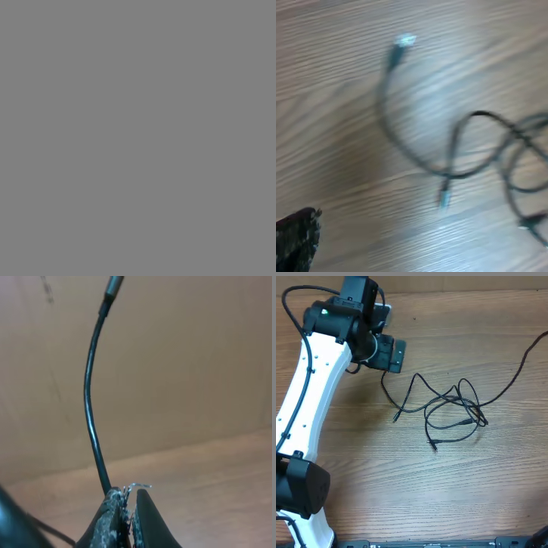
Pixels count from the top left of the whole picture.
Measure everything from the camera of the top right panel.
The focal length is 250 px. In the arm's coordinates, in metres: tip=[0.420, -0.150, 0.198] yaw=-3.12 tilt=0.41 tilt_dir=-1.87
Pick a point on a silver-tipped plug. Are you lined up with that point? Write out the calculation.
Silver-tipped plug: at (403, 41)
Spot straight below the gripper: (417, 152)
Gap right in the image ≈ -0.017 m
Gap up in the image ≈ 0.129 m
Image right, in the arm's axes = (cos(yaw), sin(yaw)) = (cos(-3.12), sin(-3.12)) = (-1.000, -0.022)
Image up, in the arm's axes = (-sin(yaw), cos(yaw)) = (0.022, -1.000)
Move = gap right × image right + gap up × image up = -0.017 × (-1.000, -0.022) + 0.129 × (0.022, -1.000) = (0.020, -0.129) m
Target = tip + move = (0.420, -0.150) + (0.020, -0.129) = (0.440, -0.279) m
Length of the move = √(0.020² + (-0.129)²) = 0.131 m
Lined up (within 0.02 m)? 0.131 ≥ 0.02, so no
